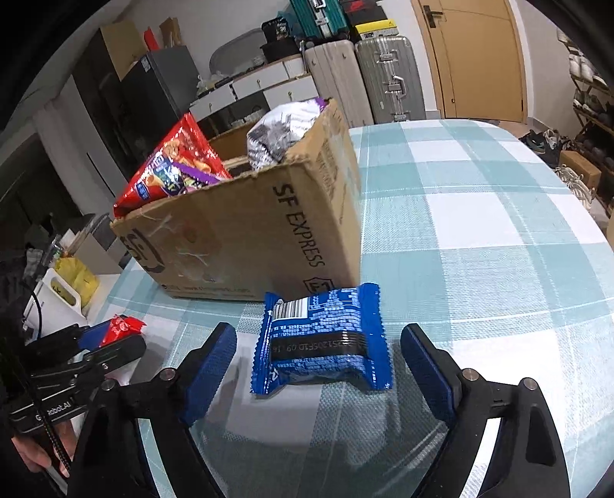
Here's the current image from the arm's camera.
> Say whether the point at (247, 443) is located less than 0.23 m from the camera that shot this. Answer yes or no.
Yes
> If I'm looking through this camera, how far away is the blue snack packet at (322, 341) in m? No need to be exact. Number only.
0.11
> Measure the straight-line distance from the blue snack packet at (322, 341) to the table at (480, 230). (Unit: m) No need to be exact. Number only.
0.15
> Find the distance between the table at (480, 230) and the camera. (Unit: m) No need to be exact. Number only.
0.16
